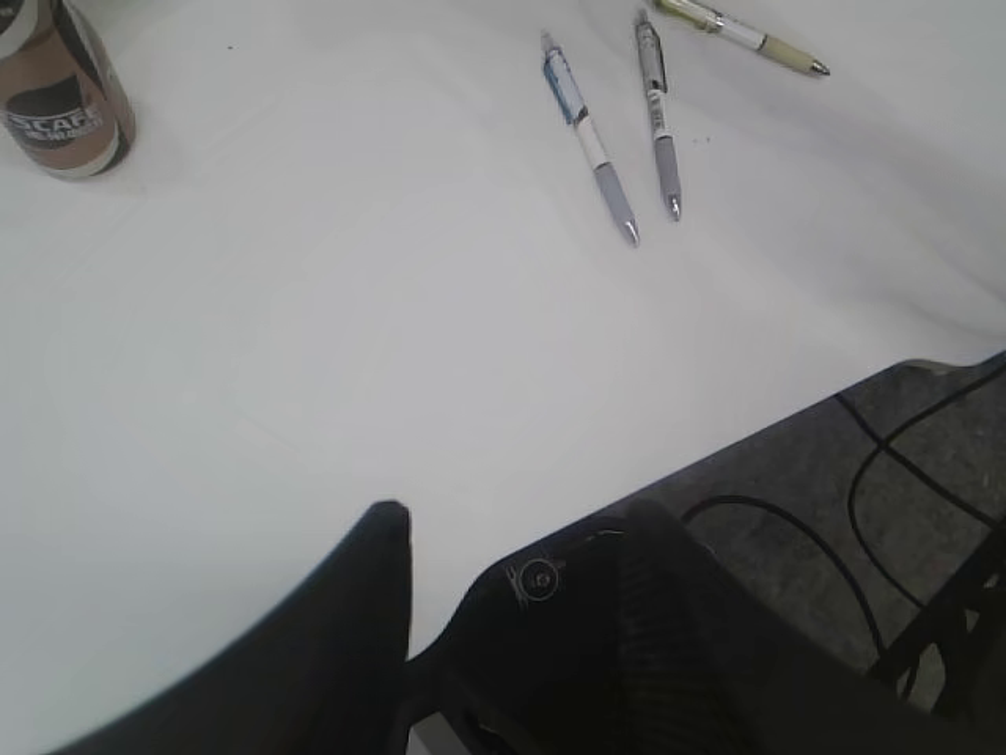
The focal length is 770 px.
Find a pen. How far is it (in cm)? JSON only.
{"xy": [557, 69], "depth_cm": 48.5}
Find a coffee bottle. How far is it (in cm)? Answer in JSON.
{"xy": [65, 106], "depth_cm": 34.8}
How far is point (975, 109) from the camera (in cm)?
56.2
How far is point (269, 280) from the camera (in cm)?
42.1
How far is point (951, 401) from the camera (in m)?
1.478
